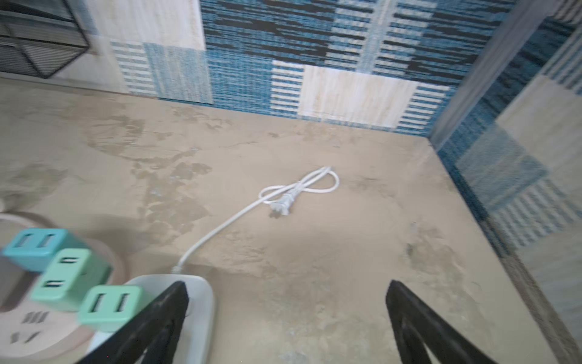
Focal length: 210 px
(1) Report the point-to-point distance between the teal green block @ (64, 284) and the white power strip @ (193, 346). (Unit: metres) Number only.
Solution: 0.115
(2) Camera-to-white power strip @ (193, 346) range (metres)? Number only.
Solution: 0.186
